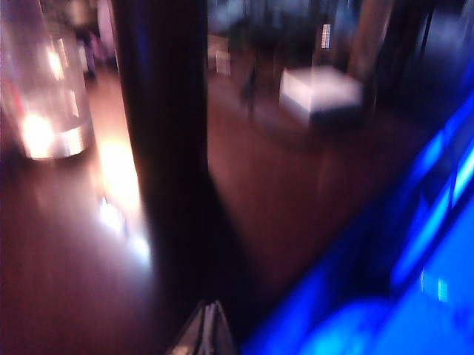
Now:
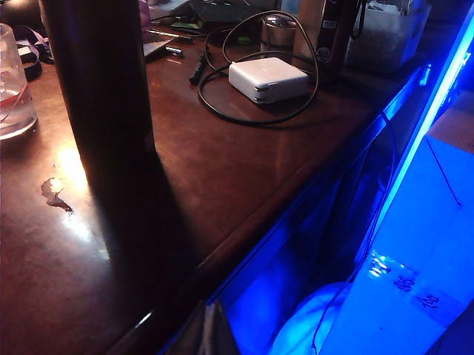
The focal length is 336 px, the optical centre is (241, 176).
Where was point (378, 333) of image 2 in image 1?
out of view
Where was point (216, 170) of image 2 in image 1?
[265, 191]
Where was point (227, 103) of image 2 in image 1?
[276, 120]
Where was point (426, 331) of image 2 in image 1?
out of view
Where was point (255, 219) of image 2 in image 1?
[305, 246]
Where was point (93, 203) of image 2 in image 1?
[145, 216]
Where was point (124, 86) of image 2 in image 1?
[185, 104]
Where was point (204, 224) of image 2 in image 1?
[253, 248]
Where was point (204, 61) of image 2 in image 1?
[254, 76]
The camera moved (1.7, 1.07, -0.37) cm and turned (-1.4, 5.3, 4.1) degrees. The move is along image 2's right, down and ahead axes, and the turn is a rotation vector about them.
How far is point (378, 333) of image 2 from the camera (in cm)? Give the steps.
In image 1: out of view, so can't triangulate
Depth by eye ~ 44.4 cm
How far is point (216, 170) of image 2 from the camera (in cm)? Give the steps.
In image 1: (265, 191)
Lens distortion: small
With the camera's turn undone = (265, 191) rotated by (1.4, -5.3, -4.1) degrees = (235, 182)
Disparity in x = 235 - 216 = 19 px
Pixels from centre = 235 - 241 = -6 px
Depth = (focal length * move right - pixels from centre * move ahead) / disparity = (336 * 1.7 - (-6) * (-0.37)) / 19 = (571.2 - 2.22) / 19 = 568.98 / 19 = 29.9 cm
